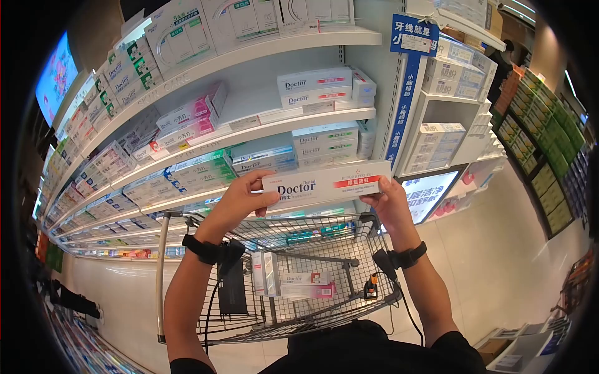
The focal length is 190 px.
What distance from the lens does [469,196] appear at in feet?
3.835

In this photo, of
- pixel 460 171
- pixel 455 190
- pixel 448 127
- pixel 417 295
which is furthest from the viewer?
pixel 455 190

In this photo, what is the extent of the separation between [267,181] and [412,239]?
28.3cm

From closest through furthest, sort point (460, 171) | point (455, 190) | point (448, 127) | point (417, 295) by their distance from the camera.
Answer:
1. point (417, 295)
2. point (448, 127)
3. point (460, 171)
4. point (455, 190)

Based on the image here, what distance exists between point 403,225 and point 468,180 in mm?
1184

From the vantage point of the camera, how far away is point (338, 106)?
53.6 centimetres

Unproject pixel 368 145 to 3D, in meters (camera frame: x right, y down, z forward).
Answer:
(0.228, -0.185, 0.692)

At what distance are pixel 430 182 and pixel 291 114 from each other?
758 millimetres

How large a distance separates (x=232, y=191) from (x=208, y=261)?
12.4 cm

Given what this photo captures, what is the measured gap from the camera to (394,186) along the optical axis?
1.129 ft

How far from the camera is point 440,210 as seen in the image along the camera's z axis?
1257 mm

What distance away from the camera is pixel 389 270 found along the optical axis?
34.7cm

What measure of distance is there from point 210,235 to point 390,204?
0.319 metres

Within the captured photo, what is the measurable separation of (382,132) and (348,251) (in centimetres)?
58.9

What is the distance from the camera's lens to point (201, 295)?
0.261 metres

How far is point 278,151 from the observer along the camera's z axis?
0.660 metres

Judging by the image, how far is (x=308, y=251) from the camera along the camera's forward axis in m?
0.950

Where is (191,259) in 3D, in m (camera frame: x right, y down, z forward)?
(-0.187, 0.105, 0.252)

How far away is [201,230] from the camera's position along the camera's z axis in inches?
10.51

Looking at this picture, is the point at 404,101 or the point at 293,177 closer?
the point at 293,177

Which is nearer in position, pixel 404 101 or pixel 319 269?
pixel 404 101

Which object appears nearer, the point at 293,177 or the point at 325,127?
the point at 293,177

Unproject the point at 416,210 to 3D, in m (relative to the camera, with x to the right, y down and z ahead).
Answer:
(0.688, 0.111, 1.092)
